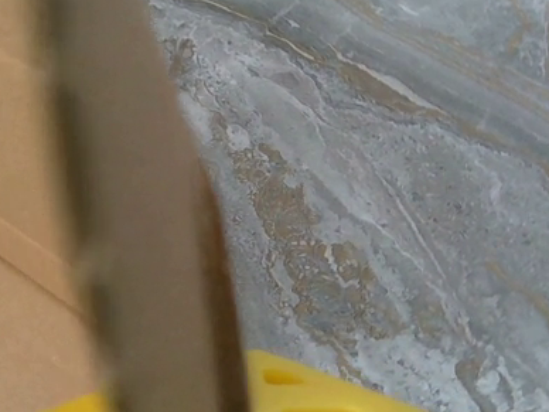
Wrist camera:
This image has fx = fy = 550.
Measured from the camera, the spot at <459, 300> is 26.6 cm away.
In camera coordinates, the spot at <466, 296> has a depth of 26.7 cm.
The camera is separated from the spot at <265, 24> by 34.1 cm.
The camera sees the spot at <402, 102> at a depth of 31.3 cm.
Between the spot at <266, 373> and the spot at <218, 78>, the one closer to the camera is the spot at <266, 373>.
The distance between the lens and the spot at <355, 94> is 31.6 cm.
